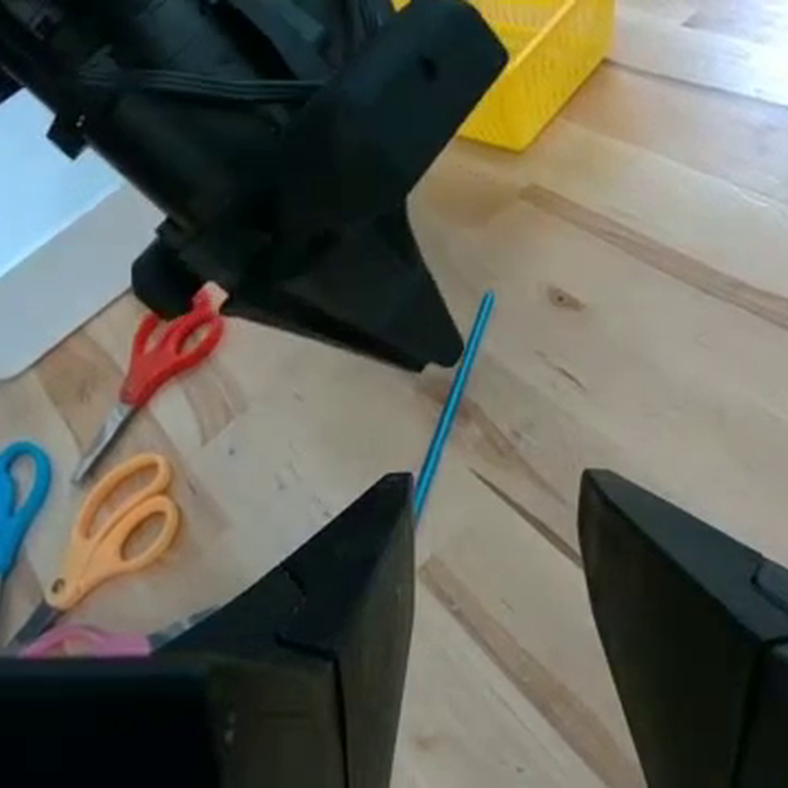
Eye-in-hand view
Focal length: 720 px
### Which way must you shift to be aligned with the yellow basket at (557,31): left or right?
Right.

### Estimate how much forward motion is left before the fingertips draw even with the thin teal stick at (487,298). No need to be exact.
About 23 cm.

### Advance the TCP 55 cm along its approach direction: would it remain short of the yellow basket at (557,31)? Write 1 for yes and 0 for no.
0

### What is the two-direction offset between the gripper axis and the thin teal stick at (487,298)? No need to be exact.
Right: 1 cm, down: 2 cm.

